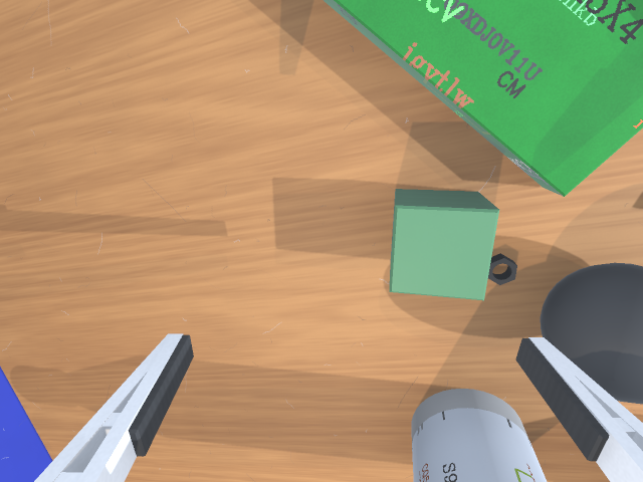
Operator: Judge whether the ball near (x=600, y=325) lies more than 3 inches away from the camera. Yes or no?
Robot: yes
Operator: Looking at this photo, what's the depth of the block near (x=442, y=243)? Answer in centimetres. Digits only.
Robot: 13.7
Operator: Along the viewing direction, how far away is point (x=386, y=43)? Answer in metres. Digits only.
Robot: 0.133
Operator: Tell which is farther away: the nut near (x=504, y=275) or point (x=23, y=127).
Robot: point (x=23, y=127)
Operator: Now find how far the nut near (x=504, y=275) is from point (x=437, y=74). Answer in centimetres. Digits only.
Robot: 10.3
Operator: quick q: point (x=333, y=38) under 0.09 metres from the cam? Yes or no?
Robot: no
